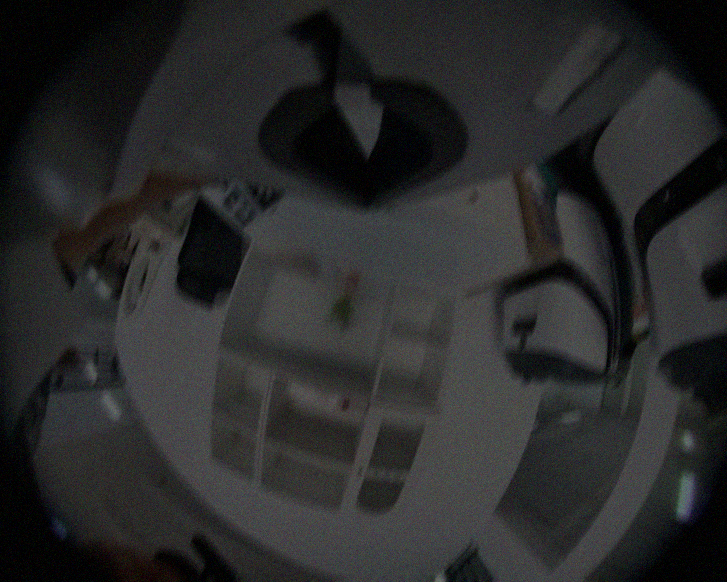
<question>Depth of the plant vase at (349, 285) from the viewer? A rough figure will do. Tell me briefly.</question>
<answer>I'd estimate 81 cm.</answer>
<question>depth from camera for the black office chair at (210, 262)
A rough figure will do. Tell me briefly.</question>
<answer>85 cm.</answer>
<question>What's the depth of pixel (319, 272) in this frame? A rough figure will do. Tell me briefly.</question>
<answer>Close to 87 cm.</answer>
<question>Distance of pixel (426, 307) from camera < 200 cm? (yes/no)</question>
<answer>Yes</answer>
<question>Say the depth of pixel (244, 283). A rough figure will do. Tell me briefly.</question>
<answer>74 cm from the camera.</answer>
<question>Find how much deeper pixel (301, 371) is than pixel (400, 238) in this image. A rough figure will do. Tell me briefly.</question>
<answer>29 cm.</answer>
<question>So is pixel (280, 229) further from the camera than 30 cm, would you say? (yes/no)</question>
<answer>Yes</answer>
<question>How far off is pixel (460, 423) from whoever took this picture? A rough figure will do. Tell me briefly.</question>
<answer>The camera is 81 cm from pixel (460, 423).</answer>
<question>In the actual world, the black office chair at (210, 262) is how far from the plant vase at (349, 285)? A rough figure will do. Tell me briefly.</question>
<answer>About 90 cm apart.</answer>
